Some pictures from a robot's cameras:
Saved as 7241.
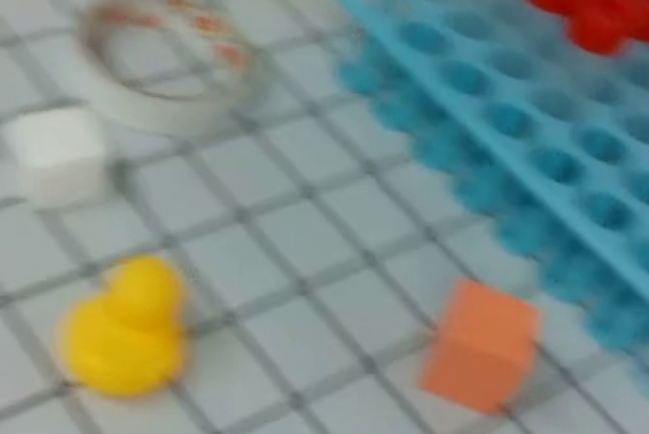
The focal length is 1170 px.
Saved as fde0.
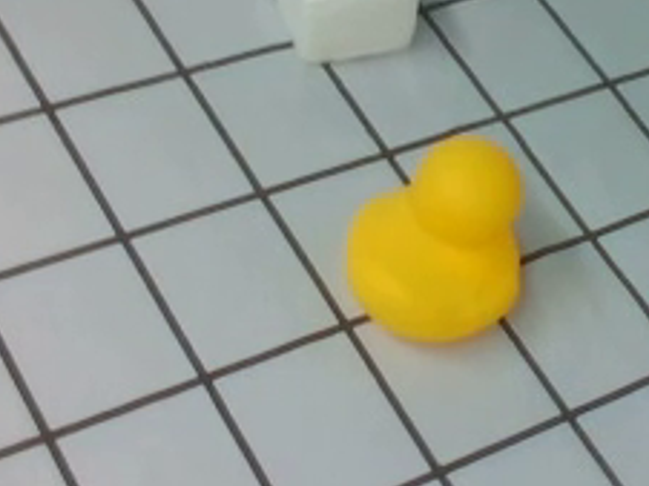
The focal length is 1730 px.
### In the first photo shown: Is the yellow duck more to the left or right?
left

